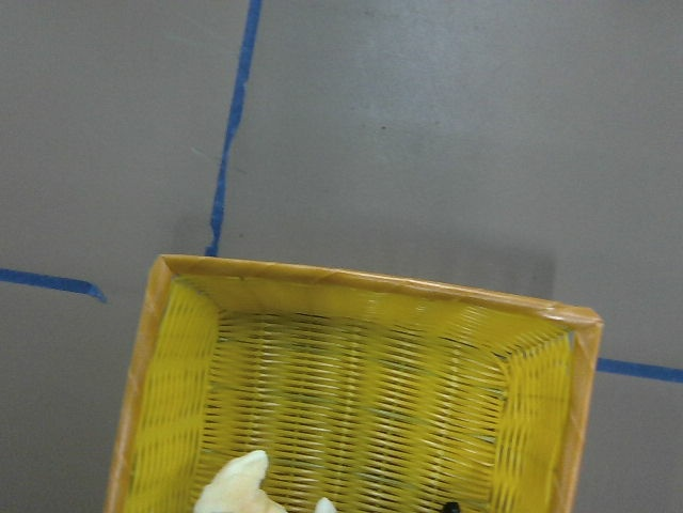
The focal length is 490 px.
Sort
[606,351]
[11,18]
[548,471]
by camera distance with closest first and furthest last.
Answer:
1. [548,471]
2. [606,351]
3. [11,18]

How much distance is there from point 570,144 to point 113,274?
36.5 cm

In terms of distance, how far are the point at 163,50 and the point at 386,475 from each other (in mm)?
364

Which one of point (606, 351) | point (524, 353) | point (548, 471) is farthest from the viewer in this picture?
point (606, 351)

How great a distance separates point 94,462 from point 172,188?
0.217 metres

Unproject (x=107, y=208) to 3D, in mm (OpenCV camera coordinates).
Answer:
(-183, -36, 384)

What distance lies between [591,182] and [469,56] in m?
0.135

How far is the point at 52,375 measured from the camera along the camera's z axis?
379 mm

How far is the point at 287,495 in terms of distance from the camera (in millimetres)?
349

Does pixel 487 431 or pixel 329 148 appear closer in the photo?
pixel 487 431

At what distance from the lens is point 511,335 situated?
13.12 inches

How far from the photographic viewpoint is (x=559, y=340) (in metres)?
0.310

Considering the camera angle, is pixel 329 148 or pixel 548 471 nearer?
pixel 548 471

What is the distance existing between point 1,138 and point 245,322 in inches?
9.66

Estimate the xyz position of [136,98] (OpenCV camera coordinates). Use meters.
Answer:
(-0.163, -0.123, 0.388)

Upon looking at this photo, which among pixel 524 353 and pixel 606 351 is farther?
pixel 606 351

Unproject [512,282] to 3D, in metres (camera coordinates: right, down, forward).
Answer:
(0.129, 0.021, 0.374)

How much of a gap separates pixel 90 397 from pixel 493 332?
0.304 meters

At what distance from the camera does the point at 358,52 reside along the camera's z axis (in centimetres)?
38.5

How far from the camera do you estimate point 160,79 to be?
1.273ft

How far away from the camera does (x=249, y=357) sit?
0.361 metres

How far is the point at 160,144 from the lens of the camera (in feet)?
1.265

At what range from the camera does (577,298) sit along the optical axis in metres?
0.372
